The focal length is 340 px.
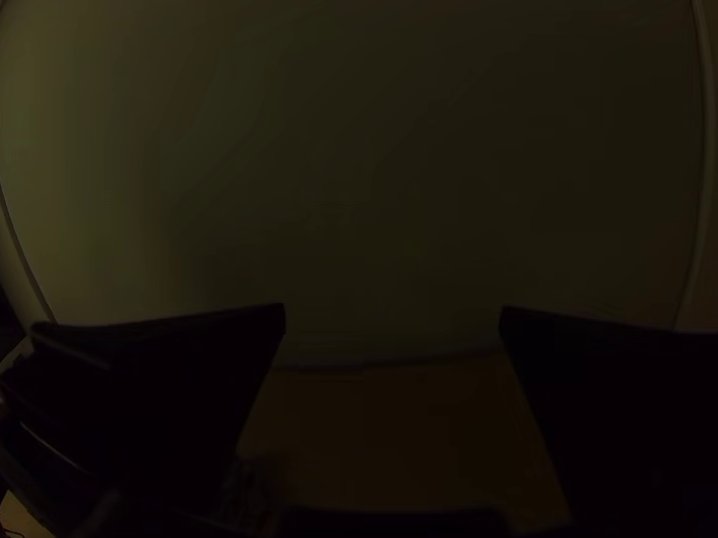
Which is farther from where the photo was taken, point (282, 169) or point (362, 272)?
point (362, 272)

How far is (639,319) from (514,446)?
1.283 ft

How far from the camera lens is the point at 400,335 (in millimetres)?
573

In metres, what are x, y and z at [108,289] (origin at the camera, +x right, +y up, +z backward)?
(-0.607, -0.070, -0.666)

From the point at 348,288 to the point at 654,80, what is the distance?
1.938 ft

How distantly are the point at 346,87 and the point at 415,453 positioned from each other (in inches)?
19.43

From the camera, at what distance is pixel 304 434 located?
48.4 centimetres

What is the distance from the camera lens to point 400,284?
1.721 ft

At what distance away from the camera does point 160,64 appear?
0.405 m

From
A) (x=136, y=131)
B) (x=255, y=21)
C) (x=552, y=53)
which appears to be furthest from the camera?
(x=136, y=131)

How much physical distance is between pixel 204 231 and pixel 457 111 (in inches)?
17.13

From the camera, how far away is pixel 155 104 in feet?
1.440

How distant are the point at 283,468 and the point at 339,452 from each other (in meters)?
0.086

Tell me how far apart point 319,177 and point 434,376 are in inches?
13.99

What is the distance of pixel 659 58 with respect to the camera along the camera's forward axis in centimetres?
28.3

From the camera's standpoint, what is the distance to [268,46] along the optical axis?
1.246ft

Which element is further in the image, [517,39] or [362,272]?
[362,272]

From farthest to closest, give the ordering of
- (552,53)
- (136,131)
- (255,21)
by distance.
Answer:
(136,131) > (255,21) > (552,53)

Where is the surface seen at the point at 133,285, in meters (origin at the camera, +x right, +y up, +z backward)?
(-0.499, -0.052, -0.637)

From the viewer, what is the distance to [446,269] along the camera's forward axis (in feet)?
1.645

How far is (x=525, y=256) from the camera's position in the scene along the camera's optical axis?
473 mm

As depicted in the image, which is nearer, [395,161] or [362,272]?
[395,161]

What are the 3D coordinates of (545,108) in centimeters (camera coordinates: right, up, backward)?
(24.4, 20.8, -36.5)
